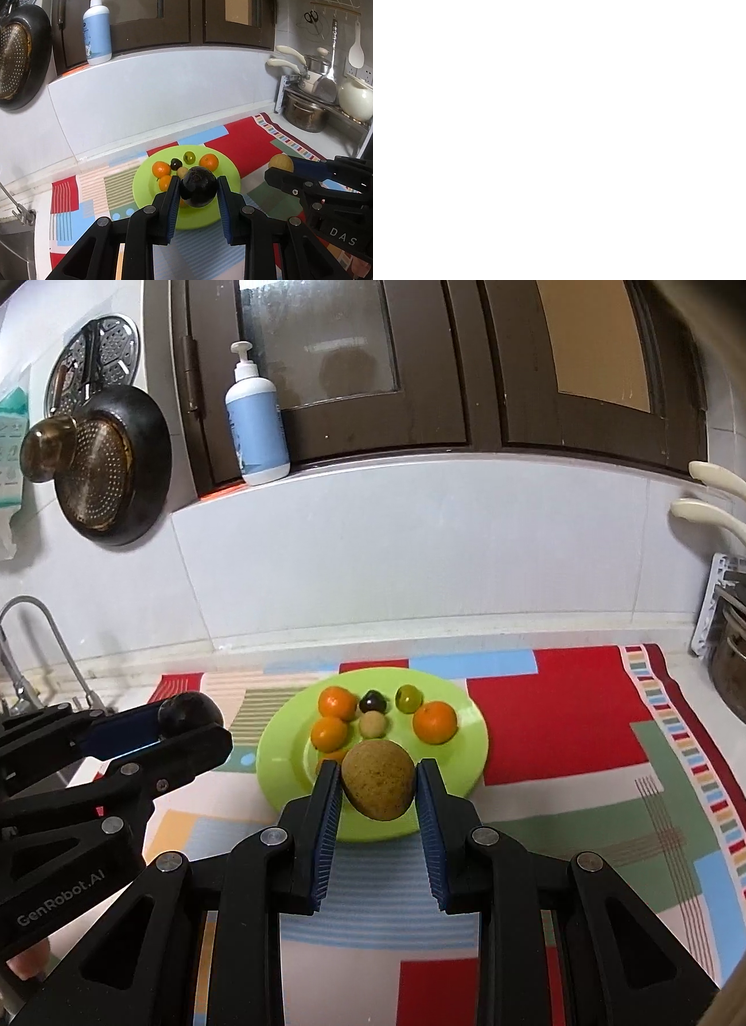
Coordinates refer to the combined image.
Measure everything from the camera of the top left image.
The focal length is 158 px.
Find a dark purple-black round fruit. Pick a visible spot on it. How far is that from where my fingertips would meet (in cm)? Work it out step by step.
Where the fingertips would meet: pixel (198, 181), depth ≈ 13.1 cm
Dark purple-black round fruit: pixel (198, 187), depth ≈ 10.3 cm
Forward = object depth − fingertip depth = 10.3 − 13.1 = -2.8 cm
Right of the fingertips ≈ 0.0 cm
Down from the fingertips ≈ -0.3 cm
Straight-line distance = √(forward² + right² + down²) = √((-2.8)² + 0.0² + (-0.3)²) = 2.8 cm
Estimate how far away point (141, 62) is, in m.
0.290
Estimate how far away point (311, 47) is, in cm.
44.3
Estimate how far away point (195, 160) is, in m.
0.363
